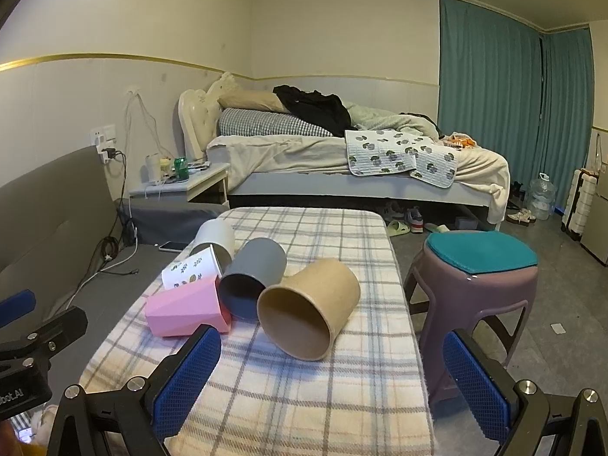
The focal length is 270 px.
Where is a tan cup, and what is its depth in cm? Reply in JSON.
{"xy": [302, 312], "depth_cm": 31.3}
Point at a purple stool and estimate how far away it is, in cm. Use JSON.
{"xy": [473, 277], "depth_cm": 48.4}
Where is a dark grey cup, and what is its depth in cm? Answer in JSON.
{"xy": [259, 263], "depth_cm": 30.7}
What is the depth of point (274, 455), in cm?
16.5
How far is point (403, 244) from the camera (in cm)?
156.4
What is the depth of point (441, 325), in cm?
54.3
